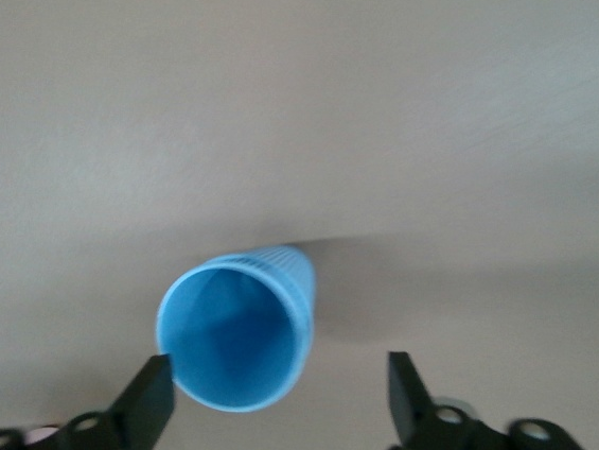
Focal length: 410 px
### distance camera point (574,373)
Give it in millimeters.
311

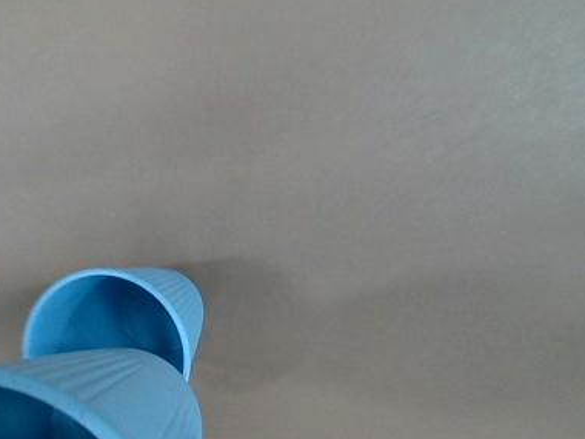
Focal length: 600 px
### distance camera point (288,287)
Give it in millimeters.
378

